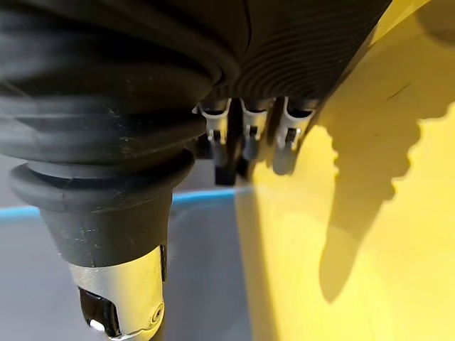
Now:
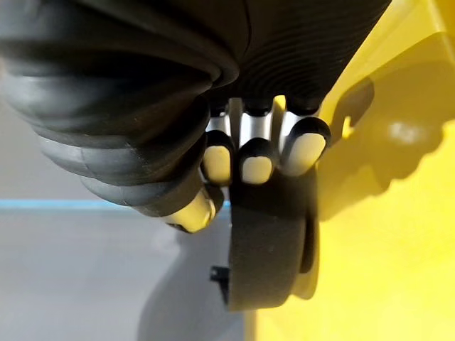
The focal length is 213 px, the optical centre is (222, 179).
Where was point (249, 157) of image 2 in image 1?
moved
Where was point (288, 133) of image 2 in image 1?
moved
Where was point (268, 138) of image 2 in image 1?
moved
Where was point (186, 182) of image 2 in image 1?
on the gripper
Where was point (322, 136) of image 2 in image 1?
moved
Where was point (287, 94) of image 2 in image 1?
on the gripper
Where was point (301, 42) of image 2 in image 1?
on the gripper
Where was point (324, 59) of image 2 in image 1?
on the gripper
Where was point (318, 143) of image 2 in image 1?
moved
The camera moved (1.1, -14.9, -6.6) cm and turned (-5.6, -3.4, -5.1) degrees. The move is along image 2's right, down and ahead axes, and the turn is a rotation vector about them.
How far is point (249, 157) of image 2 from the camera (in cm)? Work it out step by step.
Match in image 1: it moved, so can't triangulate
Estimated depth ≈ 10.6 cm
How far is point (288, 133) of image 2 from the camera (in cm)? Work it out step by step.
Match in image 1: it moved, so can't triangulate
Estimated depth ≈ 11.2 cm
